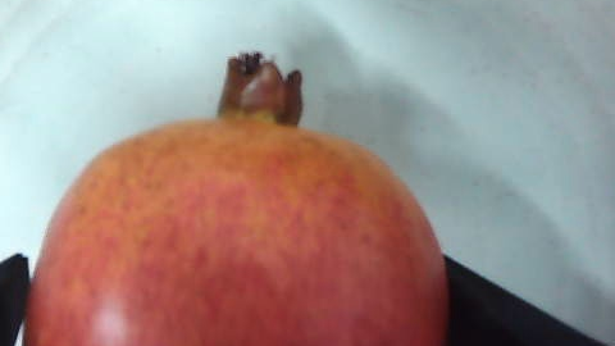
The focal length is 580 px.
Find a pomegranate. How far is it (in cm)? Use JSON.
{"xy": [236, 276], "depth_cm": 7.9}
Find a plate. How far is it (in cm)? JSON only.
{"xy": [62, 18], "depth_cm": 14.6}
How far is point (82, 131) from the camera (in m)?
0.153
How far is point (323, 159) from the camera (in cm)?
9.3
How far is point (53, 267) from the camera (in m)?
0.089
